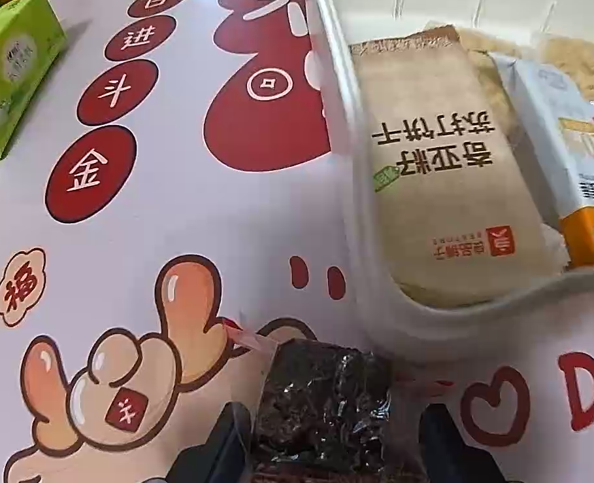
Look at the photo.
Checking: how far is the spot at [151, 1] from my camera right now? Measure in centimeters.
approximately 29.5 cm
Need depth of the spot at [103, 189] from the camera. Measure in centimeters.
approximately 18.4 cm
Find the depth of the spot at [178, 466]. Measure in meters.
approximately 0.081 m
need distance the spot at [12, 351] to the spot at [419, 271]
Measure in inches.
approximately 6.9 in
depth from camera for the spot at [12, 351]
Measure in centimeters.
approximately 14.5 cm
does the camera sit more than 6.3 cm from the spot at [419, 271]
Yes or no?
yes
